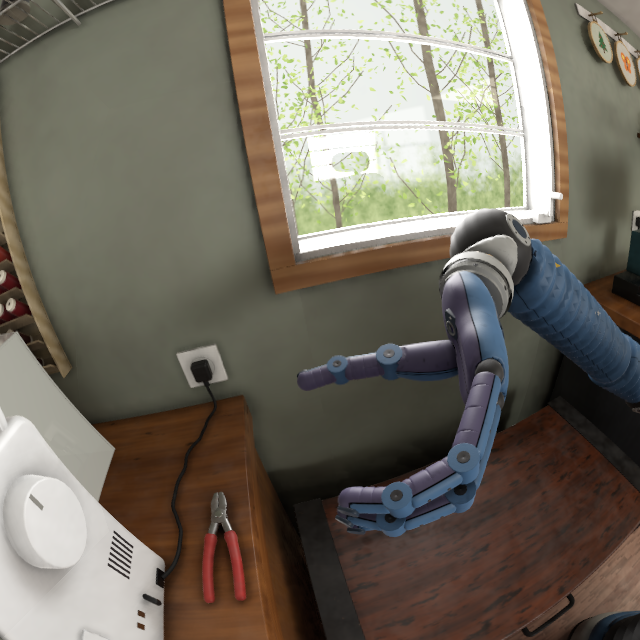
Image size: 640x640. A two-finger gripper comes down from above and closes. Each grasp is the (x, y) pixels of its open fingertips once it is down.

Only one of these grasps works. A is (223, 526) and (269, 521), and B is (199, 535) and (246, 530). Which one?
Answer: B

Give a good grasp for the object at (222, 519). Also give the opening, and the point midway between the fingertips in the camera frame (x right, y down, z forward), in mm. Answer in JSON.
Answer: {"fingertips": [[199, 547], [247, 542]], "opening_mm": 70, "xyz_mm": [-130, 301, 327]}

